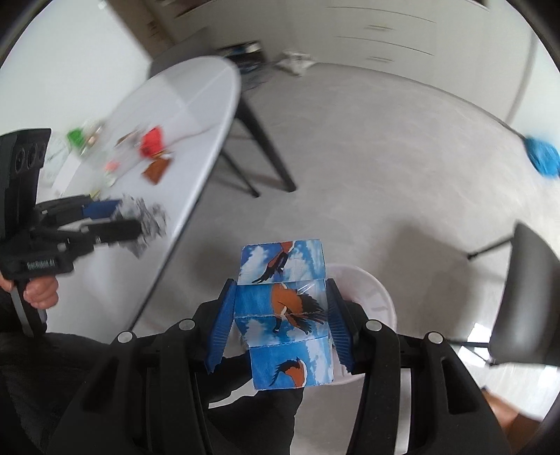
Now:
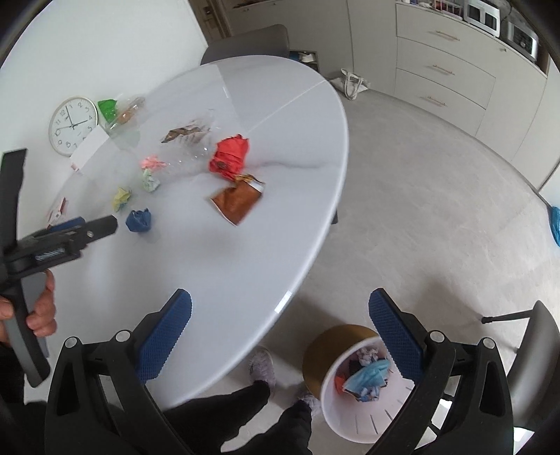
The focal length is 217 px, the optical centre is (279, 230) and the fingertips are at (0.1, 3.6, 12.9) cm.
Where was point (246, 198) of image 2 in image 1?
[161, 165]
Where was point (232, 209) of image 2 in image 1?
[154, 176]
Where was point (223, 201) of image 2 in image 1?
[148, 172]
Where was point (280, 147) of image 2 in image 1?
[188, 125]
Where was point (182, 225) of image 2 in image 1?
[128, 198]
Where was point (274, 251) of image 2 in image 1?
[175, 194]
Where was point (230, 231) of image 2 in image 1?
[153, 190]
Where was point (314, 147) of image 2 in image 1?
[208, 117]
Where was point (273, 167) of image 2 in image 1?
[183, 140]
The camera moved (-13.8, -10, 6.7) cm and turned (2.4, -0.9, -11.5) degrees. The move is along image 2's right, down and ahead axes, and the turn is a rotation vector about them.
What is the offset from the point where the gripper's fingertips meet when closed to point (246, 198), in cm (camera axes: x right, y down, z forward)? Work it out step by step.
Match in image 1: (161, 165)
Lens distortion: too large to triangulate
Depth: about 27.5 cm
Right of the camera = (x - centre x) * depth / focal length = (246 - 279) * 27.5 / 217 = -4.2 cm
Down from the camera = (y - centre y) * depth / focal length = (198 - 230) * 27.5 / 217 = -4.1 cm
Offset = (right, down, depth) - fingertips = (-4.2, -4.1, 27.5) - (0.1, 3.6, 12.9) = (-4.3, -7.7, 14.6) cm
Between the fingers? no
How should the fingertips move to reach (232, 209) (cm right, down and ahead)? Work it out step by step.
Match in image 1: (154, 176)
Lens distortion: too large to triangulate
Depth: about 27.6 cm
Right of the camera = (x - centre x) * depth / focal length = (232 - 279) * 27.6 / 217 = -6.0 cm
Down from the camera = (y - centre y) * depth / focal length = (209 - 230) * 27.6 / 217 = -2.7 cm
Offset = (right, down, depth) - fingertips = (-6.0, -2.7, 27.6) - (0.1, 3.6, 12.9) = (-6.1, -6.3, 14.7) cm
Between the fingers? no
